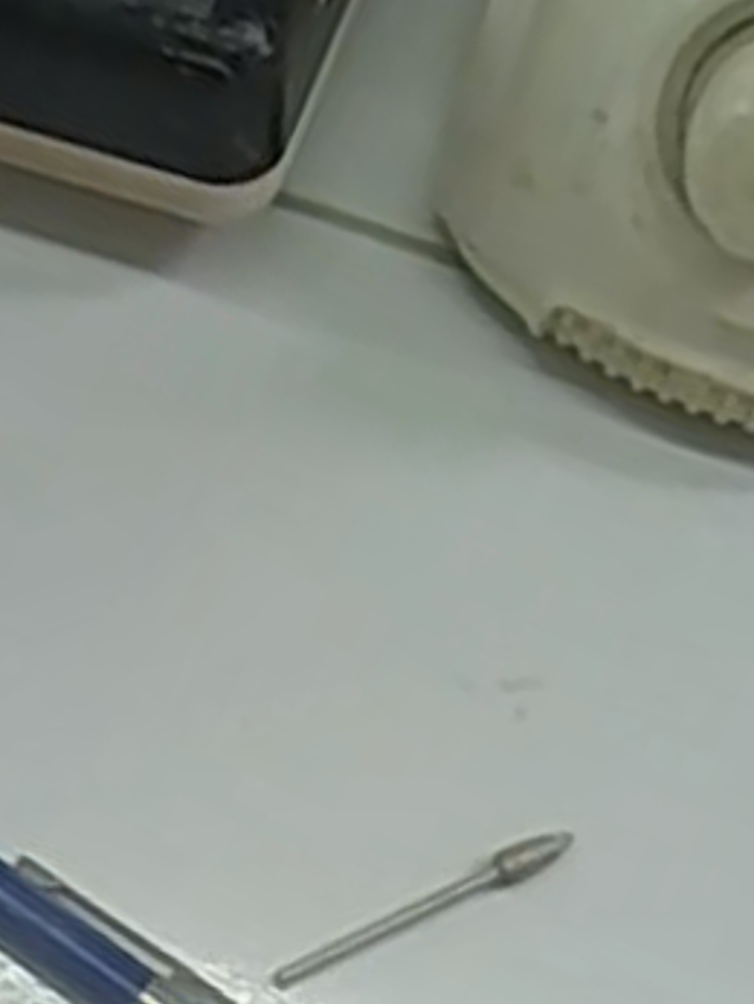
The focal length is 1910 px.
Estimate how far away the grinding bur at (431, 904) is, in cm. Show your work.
Edges: (271, 985), (572, 835)
True span ≈ 4.6 cm
Span in the image = √((572 − 271)² + (985 − 835)²) = 336 px
Distance = focal length × true span ÷ span in the image = 1910 × 4.6 ÷ 336 = 26.1 cm
